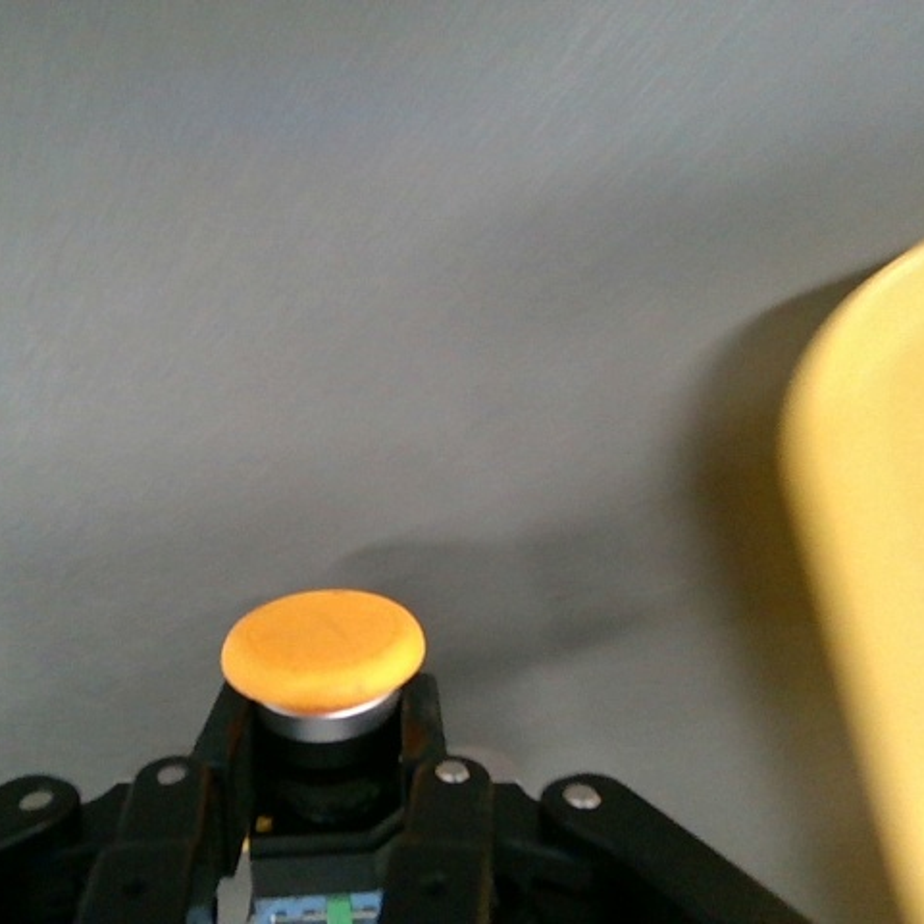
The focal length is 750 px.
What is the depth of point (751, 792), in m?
0.209
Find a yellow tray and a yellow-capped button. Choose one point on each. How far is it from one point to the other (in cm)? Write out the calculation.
Yellow tray: at (878, 437), depth ~ 18.3 cm
Yellow-capped button: at (312, 653), depth ~ 13.7 cm
Offset in the image plane ~ 14.3 cm
Depth offset = 18.3 - 13.7 = 4.6 cm
Straight-line distance = sqrt(offset in the image plane**2 + depth offset**2) = sqrt(14.3**2 + 4.6**2) = 15.0 cm
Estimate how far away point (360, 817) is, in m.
0.137
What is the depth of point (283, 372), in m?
0.179
